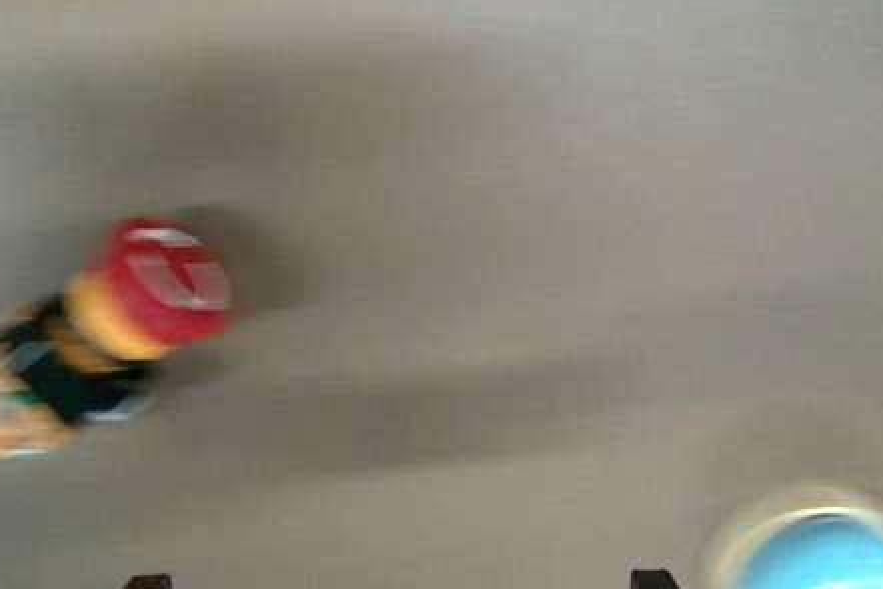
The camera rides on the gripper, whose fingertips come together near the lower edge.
> Is the small toy located at (819, 585) on the gripper's right or left side?
Right
> Along the line the hand is pointing, how far ahead of the fingertips does the small toy located at (819, 585) lie (inches)?
Roughly 2.6 in
